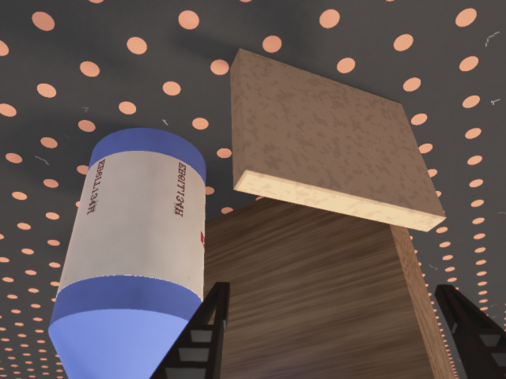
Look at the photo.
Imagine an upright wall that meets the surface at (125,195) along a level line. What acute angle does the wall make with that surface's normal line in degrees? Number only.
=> 90
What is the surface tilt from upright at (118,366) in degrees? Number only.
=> 34
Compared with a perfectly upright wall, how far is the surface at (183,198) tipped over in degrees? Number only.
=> 0
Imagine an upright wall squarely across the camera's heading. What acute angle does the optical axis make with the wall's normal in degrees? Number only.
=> 37
